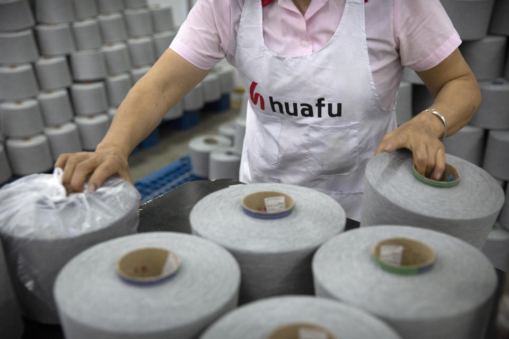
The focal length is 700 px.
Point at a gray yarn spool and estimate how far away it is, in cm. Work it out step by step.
Location: (270, 238)
Edge pixels: (191, 224), (342, 231)
Span in pixels = sqrt((342 - 191)^2 + (231 - 224)^2) = 151 px
True span ≈ 19.6 cm
Distance = focal length * true span / span in pixels = 700 * 19.6 / 151 = 90.9 cm
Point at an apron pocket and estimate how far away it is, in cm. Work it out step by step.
Location: (333, 149)
Edge pixels: (310, 172), (358, 123)
Span in pixels = sqrt((358 - 310)^2 + (172 - 123)^2) = 69 px
True span ≈ 11.9 cm
Distance = focal length * true span / span in pixels = 700 * 11.9 / 69 = 120.7 cm
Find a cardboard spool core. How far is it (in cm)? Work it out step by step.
Location: (148, 265)
Edge pixels: (116, 268), (180, 261)
Span in pixels = sqrt((180 - 116)^2 + (268 - 261)^2) = 64 px
True span ≈ 7.9 cm
Distance = focal length * true span / span in pixels = 700 * 7.9 / 64 = 86.4 cm
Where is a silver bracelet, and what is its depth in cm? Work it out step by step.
Location: (442, 119)
Edge pixels: (433, 108), (446, 134)
Span in pixels = sqrt((446 - 433)^2 + (134 - 108)^2) = 29 px
True span ≈ 4.5 cm
Distance = focal length * true span / span in pixels = 700 * 4.5 / 29 = 108.6 cm
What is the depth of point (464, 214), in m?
0.924
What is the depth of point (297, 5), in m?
1.161
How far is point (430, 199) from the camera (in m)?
0.956
